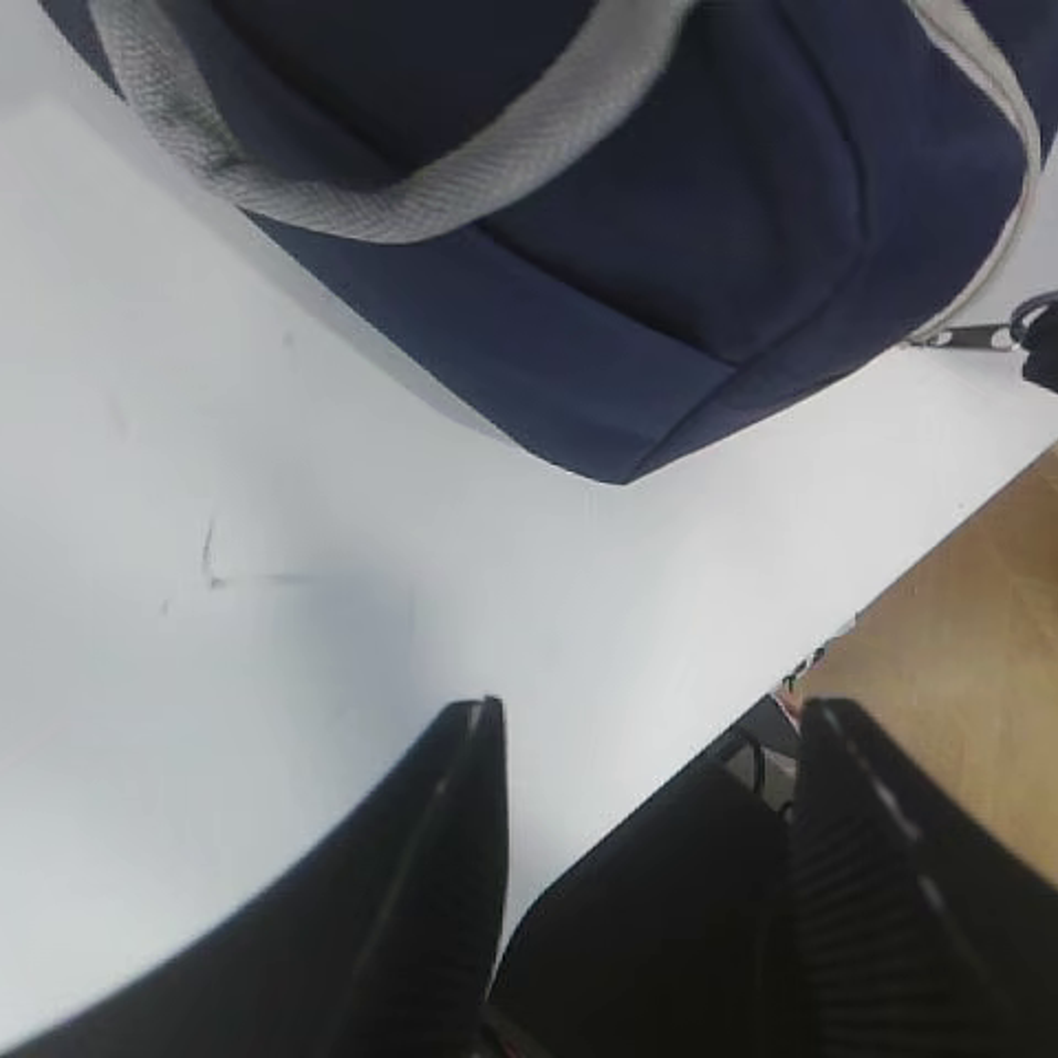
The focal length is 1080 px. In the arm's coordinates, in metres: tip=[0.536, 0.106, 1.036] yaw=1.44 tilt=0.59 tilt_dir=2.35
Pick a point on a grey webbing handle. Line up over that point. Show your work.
Grey webbing handle: at (142, 49)
Spot straight below the gripper: (348, 648)
Offset right in the image ≈ -0.059 m
Offset up in the image ≈ 0.108 m
Image right, in the arm's axes = (cos(yaw), sin(yaw)) = (cos(1.44), sin(1.44)) = (0.130, 0.991)
Image up, in the arm's axes = (-sin(yaw), cos(yaw)) = (-0.991, 0.130)
Move = offset right * image right + offset up * image up = -0.059 * (0.130, 0.991) + 0.108 * (-0.991, 0.130) = (-0.115, -0.044) m
Target = tip + move = (0.536, 0.106) + (-0.115, -0.044) = (0.421, 0.062) m
Distance to move = sqrt((-0.115)^2 + (-0.044)^2) = 0.123 m
Lined up to begin with (within 0.02 m)? 0.123 >= 0.02, so no
